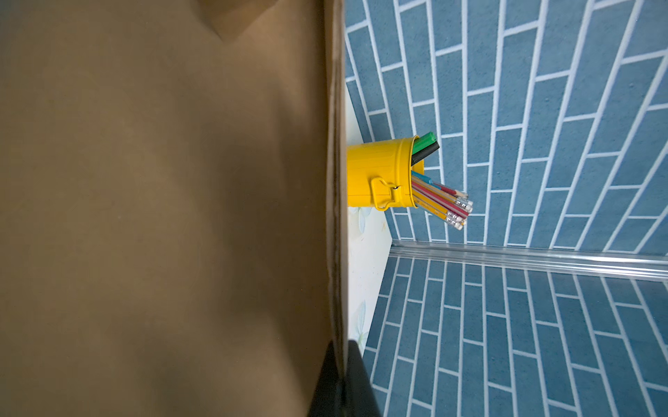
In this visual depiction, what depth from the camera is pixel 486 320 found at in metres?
0.503

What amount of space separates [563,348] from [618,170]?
303 millimetres

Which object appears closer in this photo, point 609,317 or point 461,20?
point 461,20

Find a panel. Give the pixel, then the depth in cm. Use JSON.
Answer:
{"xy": [162, 216], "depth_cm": 8.0}

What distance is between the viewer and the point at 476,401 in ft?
1.388

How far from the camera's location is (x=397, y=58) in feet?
1.218

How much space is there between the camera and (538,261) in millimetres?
526

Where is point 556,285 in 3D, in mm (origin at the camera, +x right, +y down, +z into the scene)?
(465, 134, 504)

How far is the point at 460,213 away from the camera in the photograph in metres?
0.297

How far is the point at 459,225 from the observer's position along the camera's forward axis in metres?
0.304

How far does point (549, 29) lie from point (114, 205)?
45.1 centimetres

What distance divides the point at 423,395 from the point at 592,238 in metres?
0.448

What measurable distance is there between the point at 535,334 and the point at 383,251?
1.077 ft

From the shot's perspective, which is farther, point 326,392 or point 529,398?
point 529,398

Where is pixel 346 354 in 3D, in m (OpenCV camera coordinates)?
(0.002, 0.042, 0.077)

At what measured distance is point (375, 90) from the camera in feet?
1.368

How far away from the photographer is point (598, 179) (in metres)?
0.392

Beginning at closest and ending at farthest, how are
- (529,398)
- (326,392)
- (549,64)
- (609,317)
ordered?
(326,392) < (549,64) < (529,398) < (609,317)
